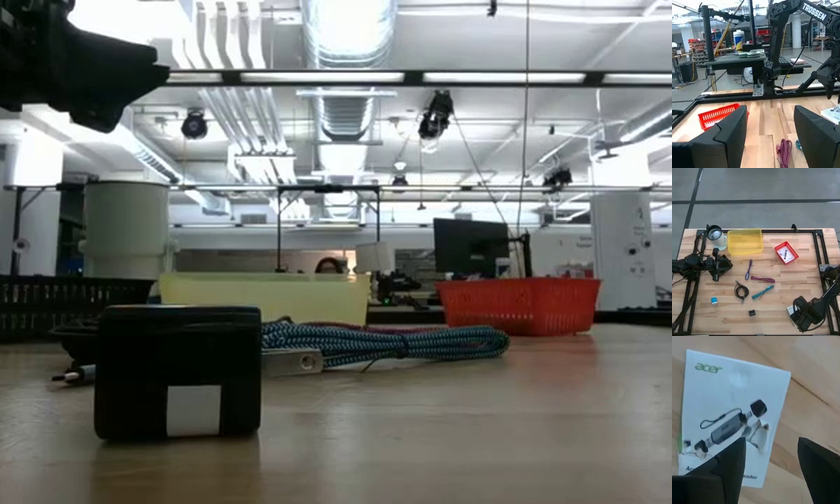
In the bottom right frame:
Is the white printed card at (730, 412) to the gripper's left or to its right? The answer is left.
Based on the wrist camera, what up or down move of the end effector aligns it with the white printed card at (730, 412)? 1.5 centimetres up in the wrist view.
Report the distance the white printed card at (730, 412) lies ahead of the fingertips along the gripper's heading. 2.9 centimetres forward.
